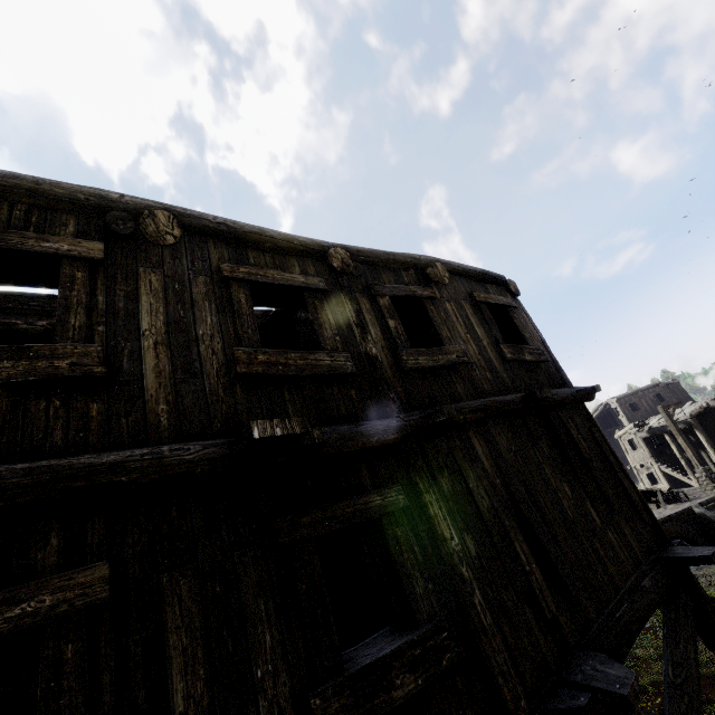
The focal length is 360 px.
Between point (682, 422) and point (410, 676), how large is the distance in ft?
107

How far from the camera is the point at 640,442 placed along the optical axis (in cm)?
2923

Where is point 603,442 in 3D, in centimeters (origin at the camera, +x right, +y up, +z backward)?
(433, -150, -629)

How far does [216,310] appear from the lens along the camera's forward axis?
372 cm

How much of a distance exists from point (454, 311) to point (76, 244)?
5060mm

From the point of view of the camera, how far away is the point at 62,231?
3.30 meters

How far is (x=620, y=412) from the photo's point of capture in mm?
38219

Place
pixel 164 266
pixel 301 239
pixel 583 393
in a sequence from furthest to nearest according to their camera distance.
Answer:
1. pixel 583 393
2. pixel 301 239
3. pixel 164 266

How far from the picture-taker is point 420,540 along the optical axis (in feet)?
11.4

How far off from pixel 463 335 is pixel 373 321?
177 cm

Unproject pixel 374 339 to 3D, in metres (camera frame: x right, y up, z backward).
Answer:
(0.23, 0.24, -4.72)

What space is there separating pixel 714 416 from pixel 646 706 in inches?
1022

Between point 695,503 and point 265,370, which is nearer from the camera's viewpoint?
point 265,370

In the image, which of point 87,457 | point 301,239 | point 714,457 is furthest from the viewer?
point 714,457

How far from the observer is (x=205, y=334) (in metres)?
3.49

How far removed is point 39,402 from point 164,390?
0.79 meters

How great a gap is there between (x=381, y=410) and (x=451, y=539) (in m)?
1.49

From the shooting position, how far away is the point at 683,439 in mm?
19625

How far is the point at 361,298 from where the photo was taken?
16.5ft

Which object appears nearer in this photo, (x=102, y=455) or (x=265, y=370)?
(x=102, y=455)

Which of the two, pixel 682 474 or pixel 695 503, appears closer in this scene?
pixel 695 503

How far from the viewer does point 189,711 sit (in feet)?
6.90

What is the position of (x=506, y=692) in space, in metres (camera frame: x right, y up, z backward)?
(1.27, -2.86, -3.05)
